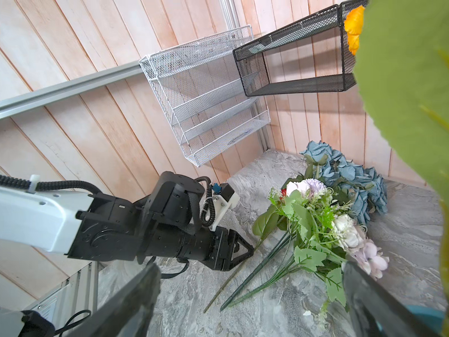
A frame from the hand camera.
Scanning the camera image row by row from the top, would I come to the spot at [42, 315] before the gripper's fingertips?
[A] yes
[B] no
[B]
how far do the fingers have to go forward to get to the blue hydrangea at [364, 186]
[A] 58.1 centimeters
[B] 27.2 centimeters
[B]
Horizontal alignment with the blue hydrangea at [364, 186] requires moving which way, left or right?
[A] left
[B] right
[B]
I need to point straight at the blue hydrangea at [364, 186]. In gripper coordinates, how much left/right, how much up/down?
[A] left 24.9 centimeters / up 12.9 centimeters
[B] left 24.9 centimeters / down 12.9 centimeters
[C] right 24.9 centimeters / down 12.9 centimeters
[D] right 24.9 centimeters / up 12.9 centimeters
[C]
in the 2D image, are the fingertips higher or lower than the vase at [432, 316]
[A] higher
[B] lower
[A]
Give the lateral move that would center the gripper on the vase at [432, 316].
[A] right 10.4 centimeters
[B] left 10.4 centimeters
[A]
